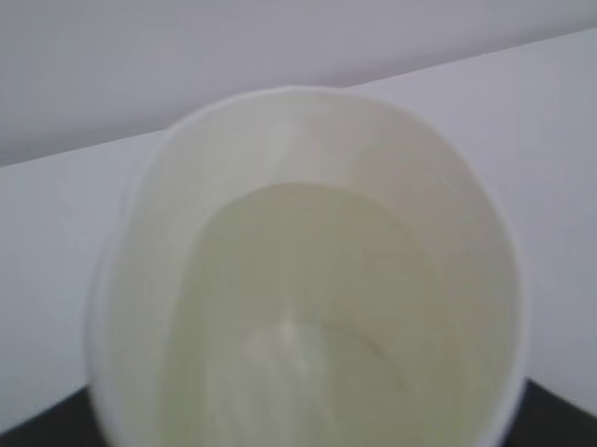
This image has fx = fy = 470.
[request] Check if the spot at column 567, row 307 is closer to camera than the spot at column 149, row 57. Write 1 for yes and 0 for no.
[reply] 1
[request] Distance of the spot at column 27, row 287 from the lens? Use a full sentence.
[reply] From the viewpoint of this photo, the spot at column 27, row 287 is 23.4 cm away.
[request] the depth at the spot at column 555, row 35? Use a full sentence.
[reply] The spot at column 555, row 35 is at a depth of 49.0 cm.
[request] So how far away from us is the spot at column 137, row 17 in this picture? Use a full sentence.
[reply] The spot at column 137, row 17 sits 28.8 cm from the camera.
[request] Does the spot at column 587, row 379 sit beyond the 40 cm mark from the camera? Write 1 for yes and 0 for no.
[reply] 0
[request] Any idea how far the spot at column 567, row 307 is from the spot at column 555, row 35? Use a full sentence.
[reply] distance from the spot at column 567, row 307 to the spot at column 555, row 35 is roughly 37.5 cm
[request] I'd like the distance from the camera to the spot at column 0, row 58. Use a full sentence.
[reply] The estimated depth of the spot at column 0, row 58 from the camera is 27.1 cm.
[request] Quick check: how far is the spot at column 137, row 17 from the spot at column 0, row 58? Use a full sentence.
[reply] Between the spot at column 137, row 17 and the spot at column 0, row 58, the distance is 8.1 cm.
